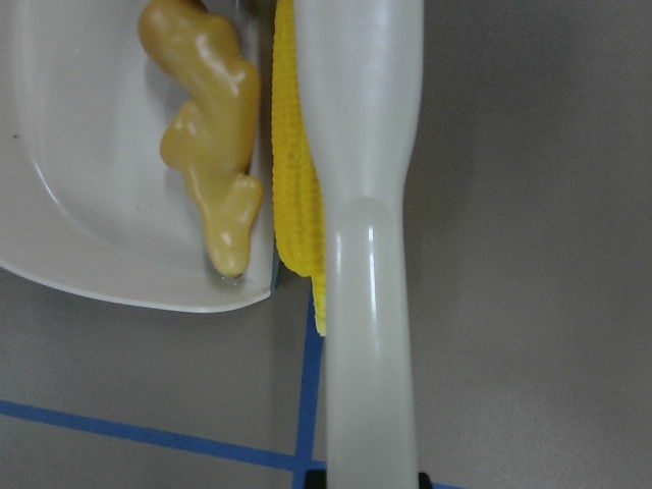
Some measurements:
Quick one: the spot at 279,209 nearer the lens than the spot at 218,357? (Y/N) Y.
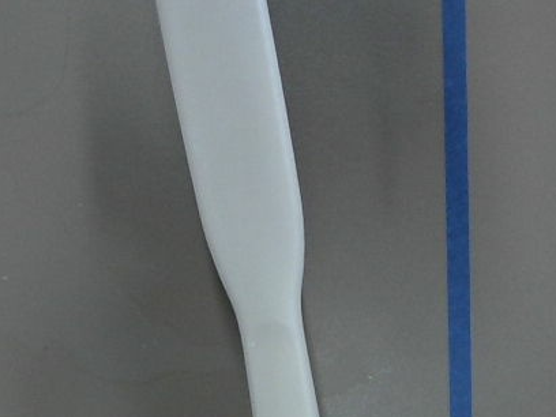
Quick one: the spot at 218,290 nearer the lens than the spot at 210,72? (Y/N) N.
